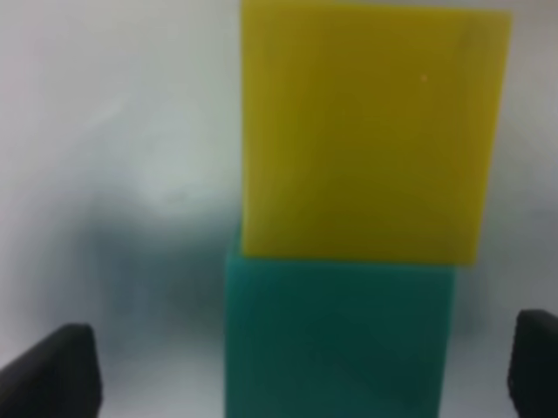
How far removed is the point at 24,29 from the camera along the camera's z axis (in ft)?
0.377

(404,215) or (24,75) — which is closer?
(404,215)

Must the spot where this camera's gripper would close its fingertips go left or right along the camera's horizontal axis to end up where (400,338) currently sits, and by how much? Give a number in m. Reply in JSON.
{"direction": "right", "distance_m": 0.020}

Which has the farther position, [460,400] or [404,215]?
[460,400]

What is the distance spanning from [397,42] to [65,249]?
0.089 m

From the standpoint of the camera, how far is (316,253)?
9.8 centimetres

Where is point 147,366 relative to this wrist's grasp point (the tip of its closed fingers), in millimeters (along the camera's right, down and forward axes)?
(-36, 9, 13)

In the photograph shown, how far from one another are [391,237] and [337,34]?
0.120ft

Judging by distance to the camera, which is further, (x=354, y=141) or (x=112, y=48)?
(x=112, y=48)

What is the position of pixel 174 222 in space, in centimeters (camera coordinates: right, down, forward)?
(-2.5, 0.3, 12.6)

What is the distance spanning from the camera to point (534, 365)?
0.103 metres

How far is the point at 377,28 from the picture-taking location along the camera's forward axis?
0.291 feet

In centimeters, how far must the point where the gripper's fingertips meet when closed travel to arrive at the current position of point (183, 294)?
3.0

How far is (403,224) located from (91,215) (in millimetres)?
73

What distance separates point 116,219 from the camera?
0.126 metres

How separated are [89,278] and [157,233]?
0.020 metres

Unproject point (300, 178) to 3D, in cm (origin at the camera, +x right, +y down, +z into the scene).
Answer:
(0.3, -0.6, 9.4)

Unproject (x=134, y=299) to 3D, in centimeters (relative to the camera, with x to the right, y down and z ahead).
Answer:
(-3.6, 2.2, 13.0)

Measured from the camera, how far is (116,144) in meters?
0.122

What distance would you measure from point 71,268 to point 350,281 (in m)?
0.070

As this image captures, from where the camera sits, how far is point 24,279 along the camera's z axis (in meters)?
0.130

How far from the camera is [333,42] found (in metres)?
0.089

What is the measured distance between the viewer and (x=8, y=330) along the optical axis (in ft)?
0.437

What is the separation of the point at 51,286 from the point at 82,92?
47 millimetres
